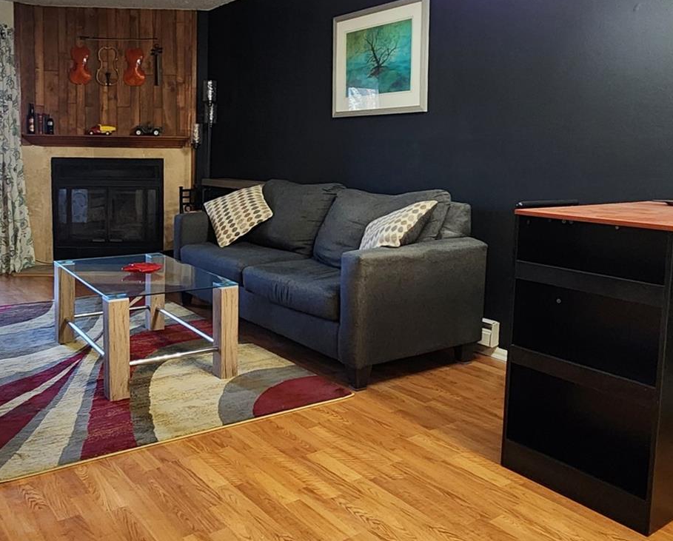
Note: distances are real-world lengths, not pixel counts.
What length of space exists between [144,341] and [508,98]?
244cm

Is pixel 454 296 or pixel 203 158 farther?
pixel 203 158

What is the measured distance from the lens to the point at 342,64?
4.22 m

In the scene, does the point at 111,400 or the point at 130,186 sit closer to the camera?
the point at 111,400

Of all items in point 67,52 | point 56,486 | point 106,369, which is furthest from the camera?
point 67,52

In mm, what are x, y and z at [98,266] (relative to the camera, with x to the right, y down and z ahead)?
(-1388, -20, 3355)

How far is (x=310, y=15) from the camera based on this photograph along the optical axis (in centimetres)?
449

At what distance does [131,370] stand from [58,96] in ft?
12.0

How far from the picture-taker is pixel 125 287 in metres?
2.91

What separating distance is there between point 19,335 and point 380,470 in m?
2.36

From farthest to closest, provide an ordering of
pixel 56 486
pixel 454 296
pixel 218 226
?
pixel 218 226 → pixel 454 296 → pixel 56 486

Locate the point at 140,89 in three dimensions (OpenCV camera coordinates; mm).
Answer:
(-1944, -1792, 5654)

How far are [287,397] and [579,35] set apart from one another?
223 centimetres

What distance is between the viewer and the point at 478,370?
3.34 metres

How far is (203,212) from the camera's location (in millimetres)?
4450

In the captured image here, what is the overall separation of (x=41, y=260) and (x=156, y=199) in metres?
1.27

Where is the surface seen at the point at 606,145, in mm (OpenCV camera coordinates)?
(1254, -599, 2996)

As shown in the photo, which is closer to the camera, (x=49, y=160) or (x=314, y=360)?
(x=314, y=360)

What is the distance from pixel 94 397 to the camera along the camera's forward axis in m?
2.63

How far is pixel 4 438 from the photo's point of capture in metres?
2.21

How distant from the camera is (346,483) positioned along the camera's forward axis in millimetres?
2127

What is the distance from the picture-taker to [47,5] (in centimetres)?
516

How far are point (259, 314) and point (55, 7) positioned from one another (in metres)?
3.92
